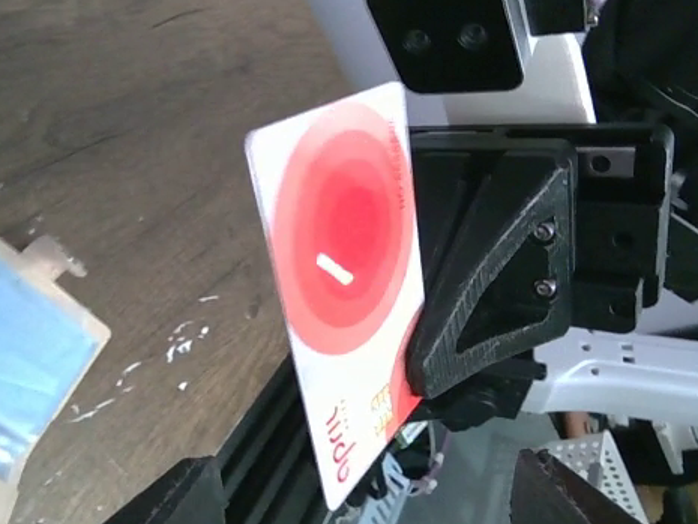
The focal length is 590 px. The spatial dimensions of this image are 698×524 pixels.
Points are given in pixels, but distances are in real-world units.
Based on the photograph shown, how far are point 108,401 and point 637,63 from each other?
0.304 m

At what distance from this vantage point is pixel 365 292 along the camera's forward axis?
13.3 centimetres

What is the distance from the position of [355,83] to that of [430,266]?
577mm

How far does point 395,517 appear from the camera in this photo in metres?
0.490

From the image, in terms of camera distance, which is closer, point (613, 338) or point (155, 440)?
point (155, 440)

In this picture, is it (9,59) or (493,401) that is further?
(493,401)

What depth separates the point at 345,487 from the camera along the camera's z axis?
0.437ft

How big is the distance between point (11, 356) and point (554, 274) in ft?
0.820

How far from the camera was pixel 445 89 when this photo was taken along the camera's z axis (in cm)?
18.8

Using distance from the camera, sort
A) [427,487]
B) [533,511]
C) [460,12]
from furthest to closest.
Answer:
1. [427,487]
2. [460,12]
3. [533,511]

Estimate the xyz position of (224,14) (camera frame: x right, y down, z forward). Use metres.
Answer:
(-0.106, -0.210, 0.505)

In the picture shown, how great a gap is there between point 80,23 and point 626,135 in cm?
34.8

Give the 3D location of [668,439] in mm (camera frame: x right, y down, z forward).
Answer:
(711, 394, 1270)

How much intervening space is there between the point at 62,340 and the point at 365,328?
23.0 centimetres

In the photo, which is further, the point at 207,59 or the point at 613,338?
the point at 207,59

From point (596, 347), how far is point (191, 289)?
0.930ft

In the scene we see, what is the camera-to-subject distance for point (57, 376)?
297 millimetres

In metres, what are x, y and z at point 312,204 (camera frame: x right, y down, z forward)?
(-0.007, -0.011, 0.114)

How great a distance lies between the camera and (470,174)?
18.6cm

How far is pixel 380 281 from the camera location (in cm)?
13.7

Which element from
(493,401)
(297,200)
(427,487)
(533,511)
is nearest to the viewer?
(533,511)

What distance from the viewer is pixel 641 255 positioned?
189mm

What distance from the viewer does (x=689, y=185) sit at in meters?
0.245
